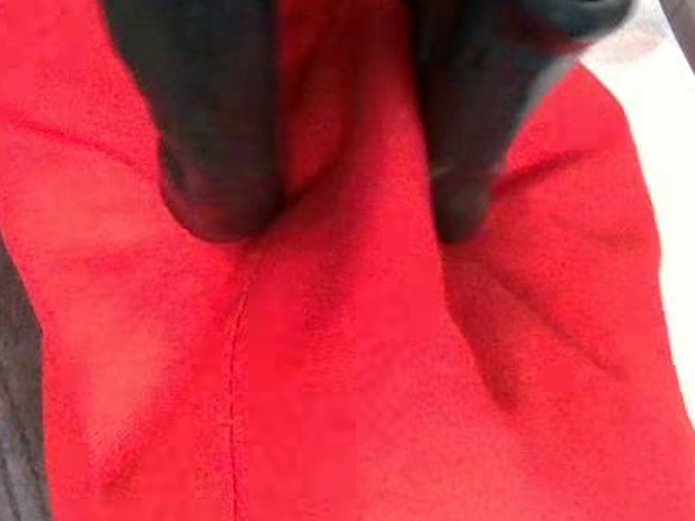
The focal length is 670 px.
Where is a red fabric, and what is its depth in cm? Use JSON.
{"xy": [341, 437], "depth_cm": 7.4}
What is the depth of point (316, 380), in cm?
7.5
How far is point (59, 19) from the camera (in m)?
0.100
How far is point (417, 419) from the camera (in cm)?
7.5
